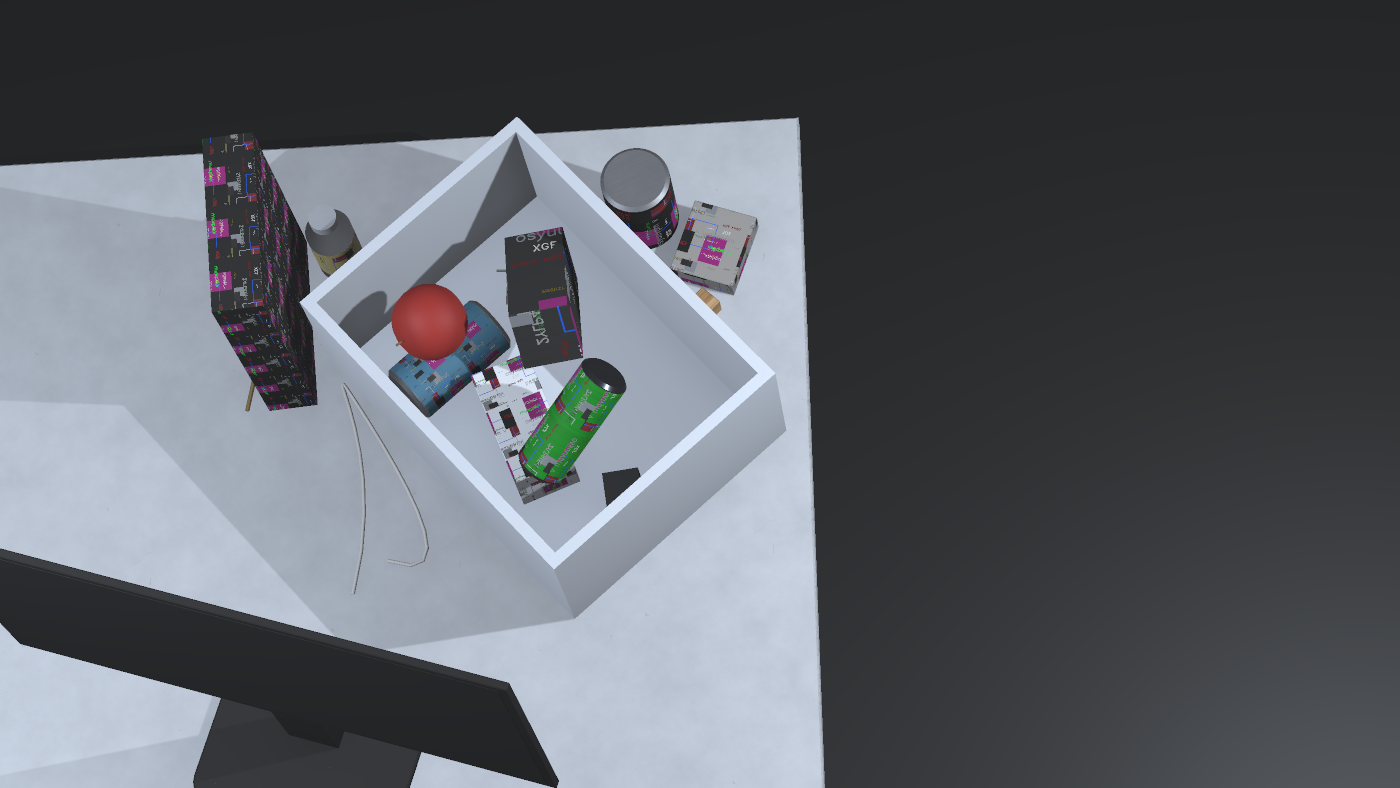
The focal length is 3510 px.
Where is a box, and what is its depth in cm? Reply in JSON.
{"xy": [714, 247], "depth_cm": 374.9}
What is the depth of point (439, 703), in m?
3.227
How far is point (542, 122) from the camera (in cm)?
456.1
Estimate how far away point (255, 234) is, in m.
3.516
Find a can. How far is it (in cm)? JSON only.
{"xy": [572, 420], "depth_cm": 355.1}
